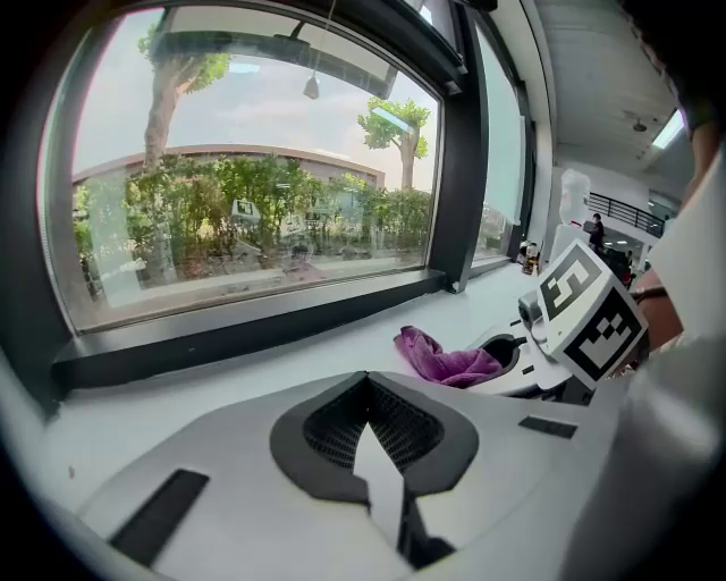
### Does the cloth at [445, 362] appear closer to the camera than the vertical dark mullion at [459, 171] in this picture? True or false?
true

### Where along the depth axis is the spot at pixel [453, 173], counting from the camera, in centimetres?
40.1 cm

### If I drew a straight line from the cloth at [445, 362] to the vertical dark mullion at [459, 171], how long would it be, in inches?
19.3 in

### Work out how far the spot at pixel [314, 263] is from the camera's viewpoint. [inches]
12.8 in

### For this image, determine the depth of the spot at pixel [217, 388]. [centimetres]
15.0 cm

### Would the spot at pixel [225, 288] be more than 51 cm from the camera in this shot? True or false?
false

